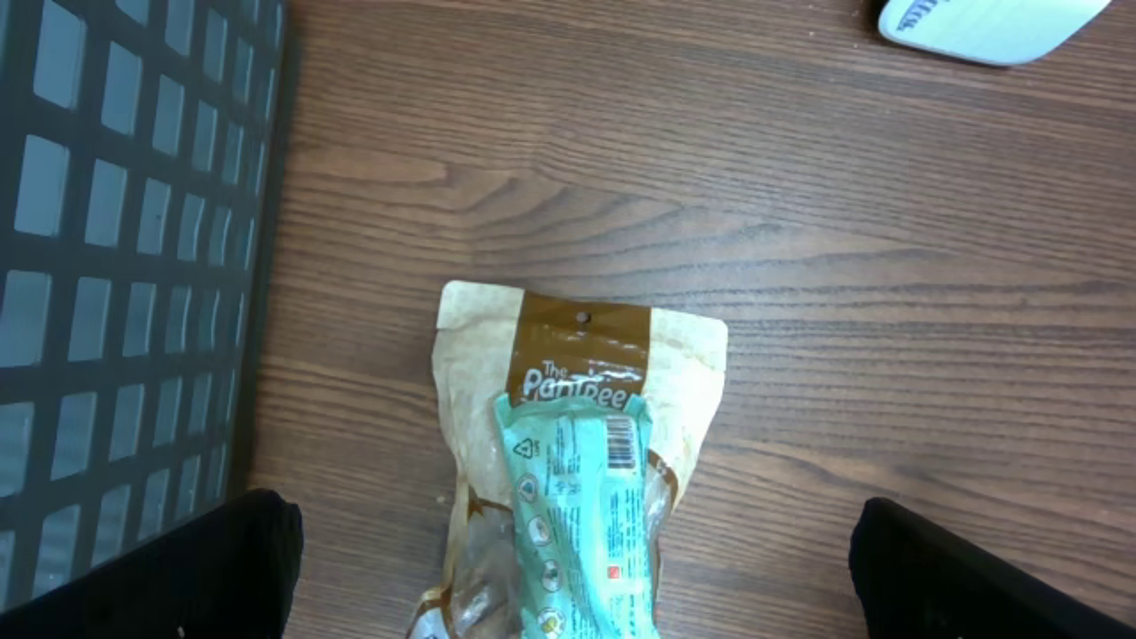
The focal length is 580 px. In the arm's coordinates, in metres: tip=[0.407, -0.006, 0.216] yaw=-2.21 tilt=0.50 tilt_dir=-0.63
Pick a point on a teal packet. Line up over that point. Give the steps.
Teal packet: at (574, 441)
Spot straight below the gripper: (570, 406)
Offset right in the image ≈ 0.001 m
Offset up in the image ≈ -0.015 m
Image right, in the arm's axes = (cos(yaw), sin(yaw)) = (cos(-2.21), sin(-2.21)) = (-0.597, -0.803)
Image up, in the arm's axes = (-sin(yaw), cos(yaw)) = (0.803, -0.597)
Move = offset right × image right + offset up × image up = 0.001 × (-0.597, -0.803) + (-0.015) × (0.803, -0.597) = (-0.013, 0.008) m
Goal = tip + move = (0.407, -0.006) + (-0.013, 0.008) = (0.394, 0.002) m
Distance to move = √((-0.013)² + 0.008²) = 0.015 m
Lined up to begin with (within 0.02 m)? 0.015 < 0.02, so yes
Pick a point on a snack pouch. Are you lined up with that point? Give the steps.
Snack pouch: at (558, 370)
Spot straight below the gripper: (570, 406)
Offset right in the image ≈ -0.006 m
Offset up in the image ≈ 0.017 m
Image right, in the arm's axes = (cos(yaw), sin(yaw)) = (cos(-2.21), sin(-2.21)) = (-0.597, -0.803)
Image up, in the arm's axes = (-sin(yaw), cos(yaw)) = (0.803, -0.597)
Move = offset right × image right + offset up × image up = -0.006 × (-0.597, -0.803) + 0.017 × (0.803, -0.597) = (0.017, -0.005) m
Goal = tip + move = (0.407, -0.006) + (0.017, -0.005) = (0.424, -0.011) m
Distance to move = √(0.017² + (-0.005)²) = 0.018 m
Lined up (within 0.02 m)? 0.018 < 0.02, so yes
